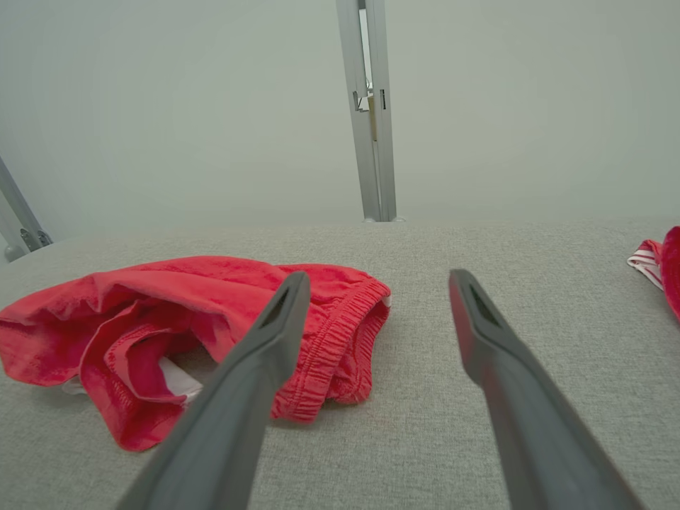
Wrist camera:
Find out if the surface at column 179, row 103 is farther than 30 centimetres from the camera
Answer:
yes
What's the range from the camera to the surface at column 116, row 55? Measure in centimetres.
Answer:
73.1 centimetres
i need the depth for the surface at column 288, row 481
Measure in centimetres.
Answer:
19.1 centimetres
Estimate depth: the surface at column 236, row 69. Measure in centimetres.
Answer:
69.0 centimetres
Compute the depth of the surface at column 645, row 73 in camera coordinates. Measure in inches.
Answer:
20.8 inches
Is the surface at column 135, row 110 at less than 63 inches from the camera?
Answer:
yes
